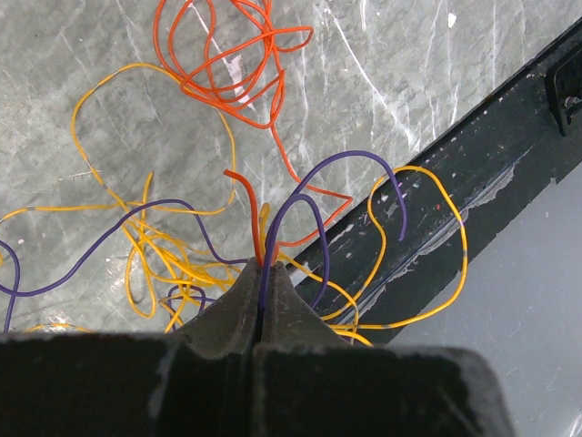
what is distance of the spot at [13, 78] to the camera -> 0.187 m.
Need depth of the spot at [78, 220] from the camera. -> 0.215 m.
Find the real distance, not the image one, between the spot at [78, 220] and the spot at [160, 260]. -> 0.052 m.
